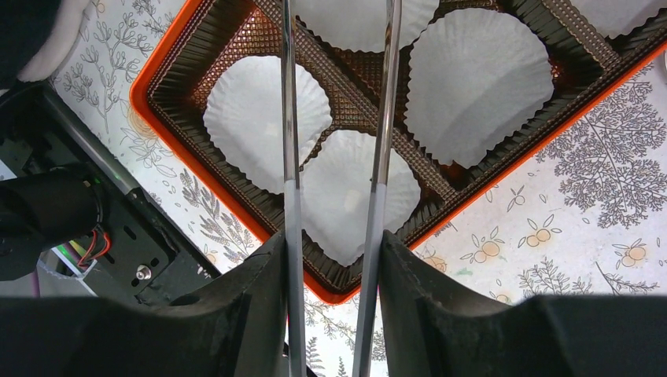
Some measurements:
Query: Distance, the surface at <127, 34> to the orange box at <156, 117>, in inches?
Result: 4.0 in
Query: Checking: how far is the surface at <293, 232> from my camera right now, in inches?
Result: 5.1 in
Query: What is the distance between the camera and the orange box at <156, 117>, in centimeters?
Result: 22.7 cm
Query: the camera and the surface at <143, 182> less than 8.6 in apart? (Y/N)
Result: N
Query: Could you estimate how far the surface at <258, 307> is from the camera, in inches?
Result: 3.1 in
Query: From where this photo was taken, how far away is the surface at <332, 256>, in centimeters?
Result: 27.3 cm
